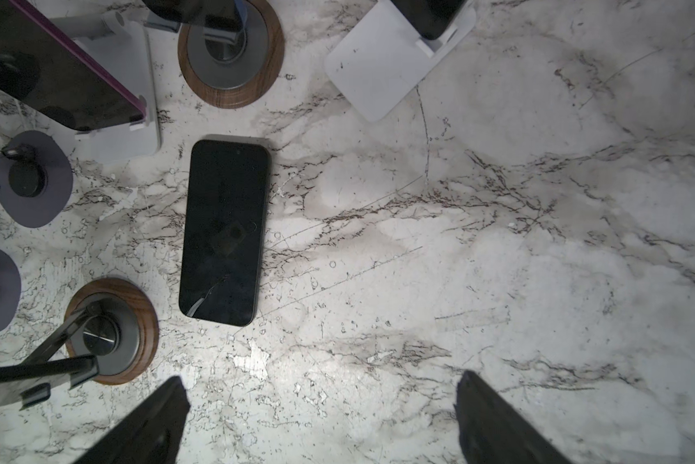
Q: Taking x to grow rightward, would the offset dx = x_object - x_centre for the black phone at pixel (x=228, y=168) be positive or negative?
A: negative
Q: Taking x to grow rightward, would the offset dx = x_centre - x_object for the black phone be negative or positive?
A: positive
